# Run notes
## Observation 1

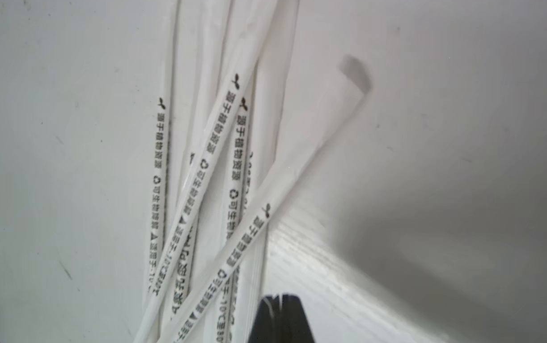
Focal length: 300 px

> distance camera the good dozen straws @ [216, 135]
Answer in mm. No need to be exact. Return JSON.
{"result_mm": 131}
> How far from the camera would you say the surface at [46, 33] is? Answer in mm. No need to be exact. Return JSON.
{"result_mm": 197}
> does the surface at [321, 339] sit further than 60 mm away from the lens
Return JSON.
{"result": true}
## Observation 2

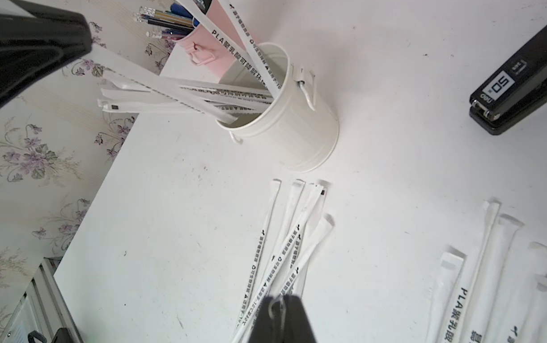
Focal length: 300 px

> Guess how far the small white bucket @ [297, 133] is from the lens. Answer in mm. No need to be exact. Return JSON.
{"result_mm": 299}
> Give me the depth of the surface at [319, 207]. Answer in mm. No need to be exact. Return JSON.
{"result_mm": 335}
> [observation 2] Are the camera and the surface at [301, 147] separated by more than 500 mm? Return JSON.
{"result": false}
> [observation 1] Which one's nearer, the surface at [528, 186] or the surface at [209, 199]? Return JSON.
{"result": "surface at [528, 186]"}
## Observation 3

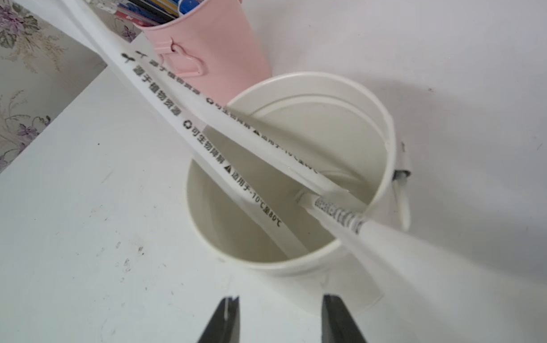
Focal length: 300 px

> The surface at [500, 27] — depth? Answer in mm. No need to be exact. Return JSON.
{"result_mm": 263}
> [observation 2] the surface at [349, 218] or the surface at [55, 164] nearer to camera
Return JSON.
{"result": "surface at [349, 218]"}
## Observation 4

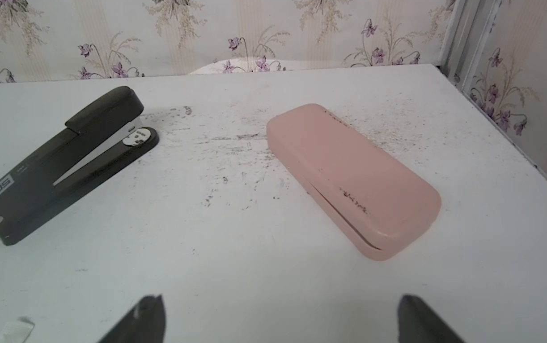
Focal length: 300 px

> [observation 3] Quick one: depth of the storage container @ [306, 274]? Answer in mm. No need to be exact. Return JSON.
{"result_mm": 117}
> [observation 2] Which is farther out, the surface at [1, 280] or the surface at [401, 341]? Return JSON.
{"result": "surface at [1, 280]"}
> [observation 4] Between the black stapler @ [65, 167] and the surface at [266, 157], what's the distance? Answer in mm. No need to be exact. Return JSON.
{"result_mm": 178}
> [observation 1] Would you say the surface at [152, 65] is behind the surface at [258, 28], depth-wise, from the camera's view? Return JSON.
{"result": true}
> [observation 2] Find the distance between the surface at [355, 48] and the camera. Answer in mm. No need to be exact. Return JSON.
{"result_mm": 376}
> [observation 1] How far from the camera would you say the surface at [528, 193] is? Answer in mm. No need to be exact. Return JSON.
{"result_mm": 88}
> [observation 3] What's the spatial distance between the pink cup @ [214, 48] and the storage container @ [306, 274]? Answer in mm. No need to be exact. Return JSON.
{"result_mm": 203}
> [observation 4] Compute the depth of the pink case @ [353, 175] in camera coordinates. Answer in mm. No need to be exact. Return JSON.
{"result_mm": 244}
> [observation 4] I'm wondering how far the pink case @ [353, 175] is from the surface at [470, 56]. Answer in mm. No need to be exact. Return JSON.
{"result_mm": 350}
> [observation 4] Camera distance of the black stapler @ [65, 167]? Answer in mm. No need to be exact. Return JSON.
{"result_mm": 259}
